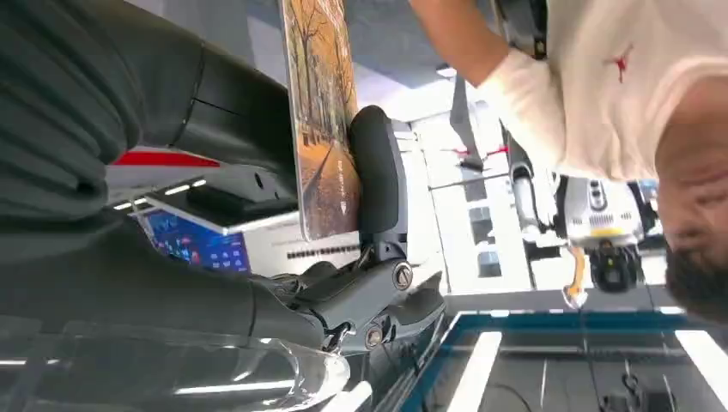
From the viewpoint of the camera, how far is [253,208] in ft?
3.810

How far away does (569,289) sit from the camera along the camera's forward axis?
5.708ft

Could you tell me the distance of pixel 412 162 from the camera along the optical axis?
6.582m

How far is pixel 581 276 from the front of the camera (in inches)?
67.55

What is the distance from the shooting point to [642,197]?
158.4cm
